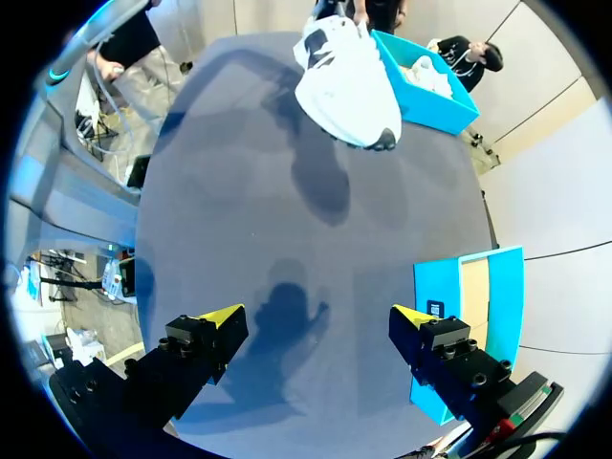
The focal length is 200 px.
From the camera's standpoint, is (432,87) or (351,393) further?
(432,87)

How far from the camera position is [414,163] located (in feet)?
1.510

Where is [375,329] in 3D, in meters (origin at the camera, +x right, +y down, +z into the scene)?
(0.117, 0.195, 0.374)

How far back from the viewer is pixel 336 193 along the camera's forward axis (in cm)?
41.3

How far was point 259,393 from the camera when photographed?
314 millimetres

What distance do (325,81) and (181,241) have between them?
0.388m

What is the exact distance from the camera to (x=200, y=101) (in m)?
0.415

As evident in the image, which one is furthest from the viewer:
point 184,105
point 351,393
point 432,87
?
point 432,87

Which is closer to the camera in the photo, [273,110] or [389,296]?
[389,296]

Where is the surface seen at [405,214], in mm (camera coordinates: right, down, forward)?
(199, -47, 428)

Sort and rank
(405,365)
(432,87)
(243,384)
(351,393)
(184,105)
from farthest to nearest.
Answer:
1. (432,87)
2. (184,105)
3. (405,365)
4. (351,393)
5. (243,384)

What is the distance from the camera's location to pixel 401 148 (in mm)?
462

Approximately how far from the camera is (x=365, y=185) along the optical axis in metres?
0.426

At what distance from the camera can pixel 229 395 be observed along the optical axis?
0.991ft

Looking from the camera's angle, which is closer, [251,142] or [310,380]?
[310,380]

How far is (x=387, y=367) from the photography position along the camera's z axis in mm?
361

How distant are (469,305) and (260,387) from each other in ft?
1.816

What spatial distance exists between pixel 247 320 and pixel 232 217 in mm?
204

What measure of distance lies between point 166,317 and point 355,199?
0.487 m

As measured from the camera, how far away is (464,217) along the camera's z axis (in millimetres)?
457

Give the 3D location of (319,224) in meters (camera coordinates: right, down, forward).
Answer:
(0.002, -0.022, 0.397)

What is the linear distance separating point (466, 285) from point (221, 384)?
2.087 feet

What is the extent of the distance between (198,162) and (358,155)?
375mm
